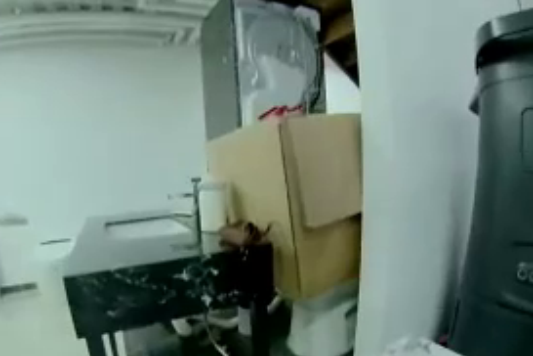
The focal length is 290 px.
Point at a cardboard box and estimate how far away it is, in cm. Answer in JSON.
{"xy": [293, 175], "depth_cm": 65.1}
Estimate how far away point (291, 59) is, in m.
1.43
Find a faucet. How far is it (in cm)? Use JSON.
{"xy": [198, 184], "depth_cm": 92.2}
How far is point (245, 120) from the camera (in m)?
1.35
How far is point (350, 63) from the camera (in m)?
2.23
